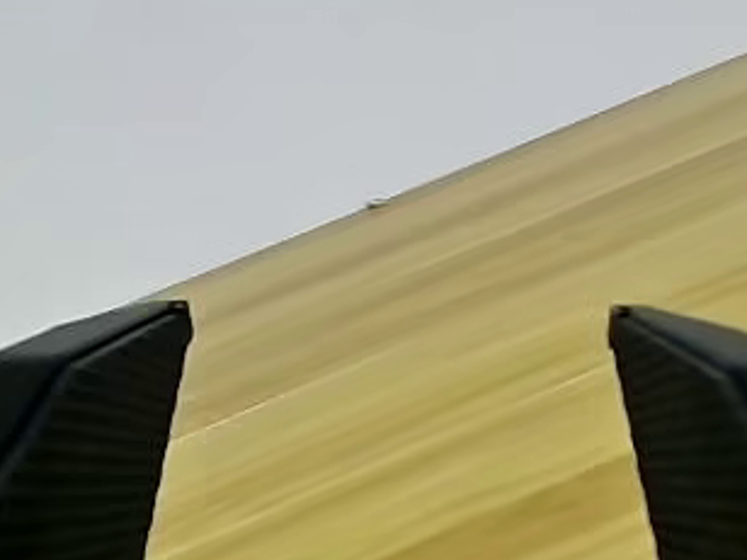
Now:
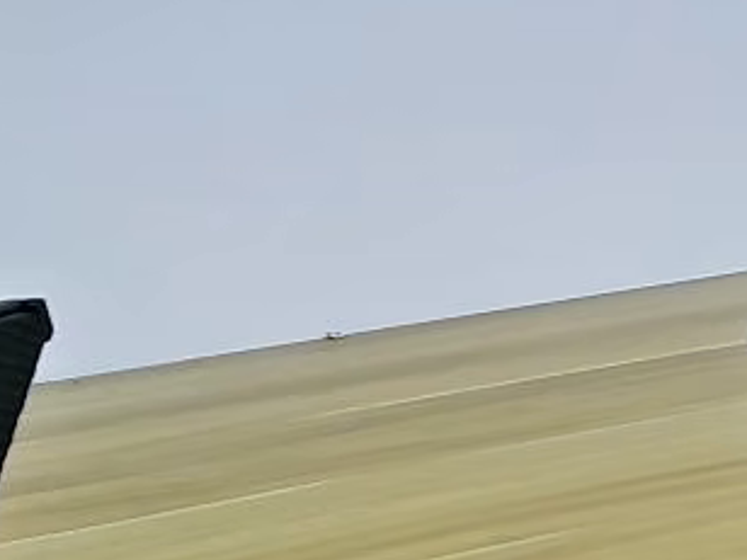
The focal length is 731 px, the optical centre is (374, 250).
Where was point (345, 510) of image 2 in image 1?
[424, 370]
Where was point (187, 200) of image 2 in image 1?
[194, 95]
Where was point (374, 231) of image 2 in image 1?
[395, 82]
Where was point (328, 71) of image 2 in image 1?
out of view
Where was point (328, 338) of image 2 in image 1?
[370, 206]
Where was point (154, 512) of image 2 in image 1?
[237, 411]
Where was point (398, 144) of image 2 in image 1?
out of view
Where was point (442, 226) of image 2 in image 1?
[466, 59]
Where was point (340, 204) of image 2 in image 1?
[353, 61]
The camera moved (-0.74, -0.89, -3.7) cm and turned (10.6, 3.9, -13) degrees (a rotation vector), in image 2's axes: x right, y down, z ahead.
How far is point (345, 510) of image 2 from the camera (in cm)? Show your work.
Match in image 1: (424, 370)
Lens distortion: small
With the camera's turn undone = (424, 370) rotated by (-10.6, -3.9, 13) degrees = (330, 517)
Disparity in x = 330 - 345 = -15 px
Pixels from centre = 330 - 374 = -44 px
Depth = (focal length · move right - pixels from centre · move ahead) / disparity = (731 · (-0.74) - (-44) · (-3.7)) / (-15) = (-540.94 - 162.8) / (-15) = -703.74 / (-15) = 46.9 cm
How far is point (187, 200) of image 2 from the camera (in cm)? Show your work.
Match in image 1: (194, 95)
Lens distortion: small
With the camera's turn undone = (194, 95) rotated by (-10.6, -3.9, 13) degrees = (170, 188)
Disparity in x = 170 - 187 = -17 px
Pixels from centre = 170 - 374 = -204 px
Depth = (focal length · move right - pixels from centre · move ahead) / disparity = (731 · (-0.74) - (-204) · (-3.7)) / (-17) = (-540.94 - 754.8) / (-17) = -1295.74 / (-17) = 76.2 cm
